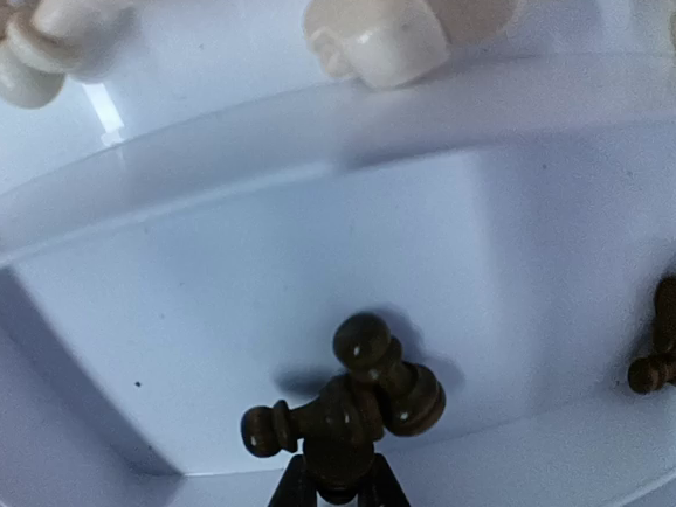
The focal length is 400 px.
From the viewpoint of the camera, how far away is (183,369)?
0.266ft

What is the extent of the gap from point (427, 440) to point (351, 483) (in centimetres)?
3.9

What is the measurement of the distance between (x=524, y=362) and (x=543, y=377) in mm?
12

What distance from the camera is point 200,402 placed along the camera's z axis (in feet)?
0.287

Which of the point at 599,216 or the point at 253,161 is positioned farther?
the point at 599,216

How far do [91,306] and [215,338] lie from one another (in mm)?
27

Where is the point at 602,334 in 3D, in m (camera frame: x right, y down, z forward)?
(0.071, 0.021, 0.089)

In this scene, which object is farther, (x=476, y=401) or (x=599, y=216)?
(x=476, y=401)

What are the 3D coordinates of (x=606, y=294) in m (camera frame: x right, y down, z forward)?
(0.065, 0.010, 0.081)

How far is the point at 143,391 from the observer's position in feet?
0.278

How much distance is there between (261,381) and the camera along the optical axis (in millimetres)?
84

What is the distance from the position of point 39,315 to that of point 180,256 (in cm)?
4.1

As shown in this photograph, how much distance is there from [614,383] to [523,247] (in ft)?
0.250

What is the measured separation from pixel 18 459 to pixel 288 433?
0.067 m

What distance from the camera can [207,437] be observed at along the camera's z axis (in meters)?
0.096

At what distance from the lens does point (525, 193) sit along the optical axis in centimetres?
6.4

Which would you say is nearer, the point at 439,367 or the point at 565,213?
the point at 565,213

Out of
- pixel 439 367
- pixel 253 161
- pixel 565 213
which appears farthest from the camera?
pixel 439 367

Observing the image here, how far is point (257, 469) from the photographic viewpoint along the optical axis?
4.20 inches

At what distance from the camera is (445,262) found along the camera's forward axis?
0.071 meters

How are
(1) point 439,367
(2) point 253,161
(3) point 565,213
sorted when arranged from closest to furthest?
(2) point 253,161 → (3) point 565,213 → (1) point 439,367

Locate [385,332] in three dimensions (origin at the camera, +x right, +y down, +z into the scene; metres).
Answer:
(0.009, 0.015, 0.074)

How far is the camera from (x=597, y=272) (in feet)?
0.251
